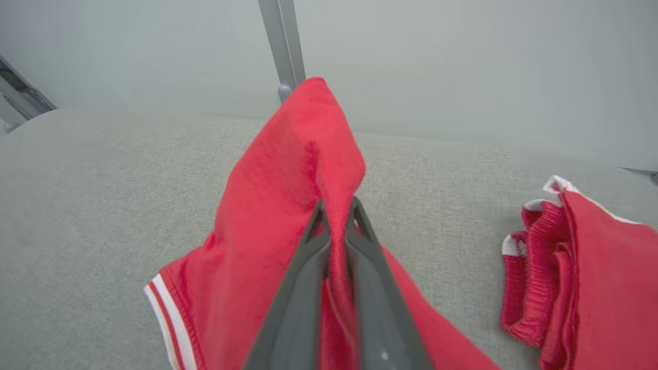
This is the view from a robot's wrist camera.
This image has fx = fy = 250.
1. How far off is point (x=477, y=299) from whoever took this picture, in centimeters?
20.6 cm
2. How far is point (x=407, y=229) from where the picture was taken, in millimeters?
247 mm
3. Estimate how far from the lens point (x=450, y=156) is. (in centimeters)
31.0 cm
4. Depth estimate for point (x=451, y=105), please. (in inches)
23.3 in
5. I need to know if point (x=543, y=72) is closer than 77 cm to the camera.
Yes
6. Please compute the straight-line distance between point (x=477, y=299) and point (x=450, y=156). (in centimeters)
16.7 cm
